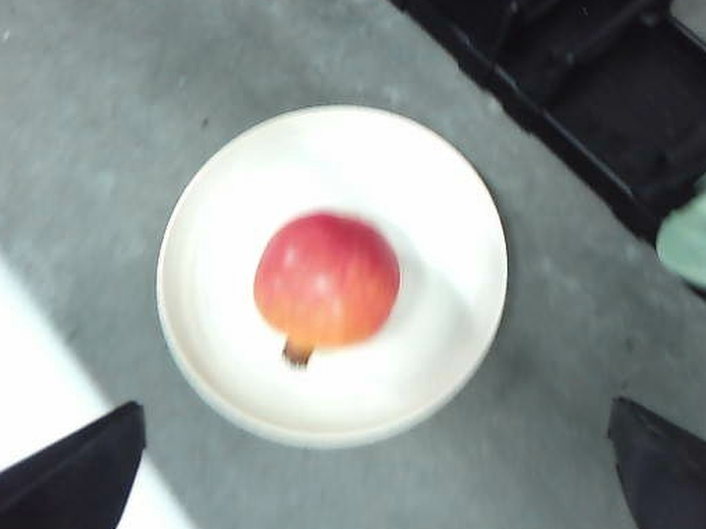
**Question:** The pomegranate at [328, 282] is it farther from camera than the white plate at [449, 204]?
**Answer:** No.

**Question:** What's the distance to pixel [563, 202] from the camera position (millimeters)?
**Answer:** 385 mm.

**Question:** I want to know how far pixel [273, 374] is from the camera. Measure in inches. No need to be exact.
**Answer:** 15 in.

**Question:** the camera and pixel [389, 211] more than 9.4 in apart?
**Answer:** Yes.

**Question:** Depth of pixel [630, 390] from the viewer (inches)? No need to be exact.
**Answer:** 14 in.

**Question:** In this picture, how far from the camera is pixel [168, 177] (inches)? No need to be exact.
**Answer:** 16 in.

